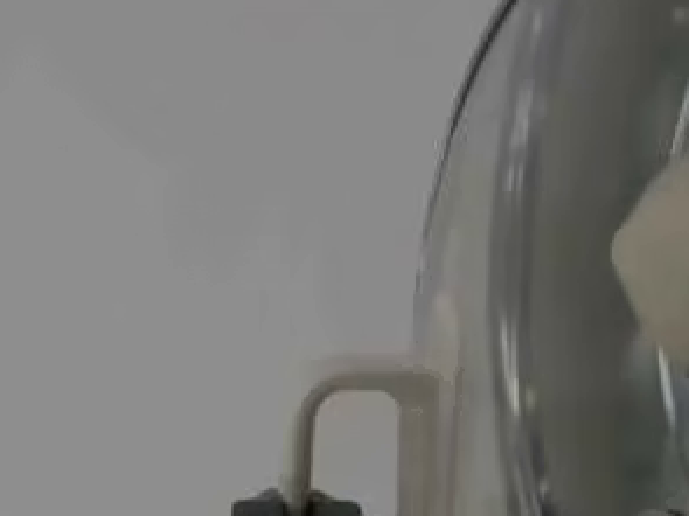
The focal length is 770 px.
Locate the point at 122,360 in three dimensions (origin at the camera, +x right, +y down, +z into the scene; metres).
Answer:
(-0.130, 0.060, 0.435)

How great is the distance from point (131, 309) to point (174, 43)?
0.153 metres

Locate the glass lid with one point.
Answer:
(491, 335)

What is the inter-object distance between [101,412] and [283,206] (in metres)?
0.162

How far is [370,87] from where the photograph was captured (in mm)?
436

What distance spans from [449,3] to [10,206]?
274mm

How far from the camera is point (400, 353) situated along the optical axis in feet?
1.461

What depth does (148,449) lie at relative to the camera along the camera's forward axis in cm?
44.0

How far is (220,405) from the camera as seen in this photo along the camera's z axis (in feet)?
1.443

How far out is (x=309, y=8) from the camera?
43.5 cm

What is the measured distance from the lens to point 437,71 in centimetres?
44.0

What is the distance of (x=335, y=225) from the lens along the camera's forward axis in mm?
438

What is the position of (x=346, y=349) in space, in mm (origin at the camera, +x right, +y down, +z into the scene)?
(0, 53, 445)

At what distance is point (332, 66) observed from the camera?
434 mm

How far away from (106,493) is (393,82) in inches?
11.46
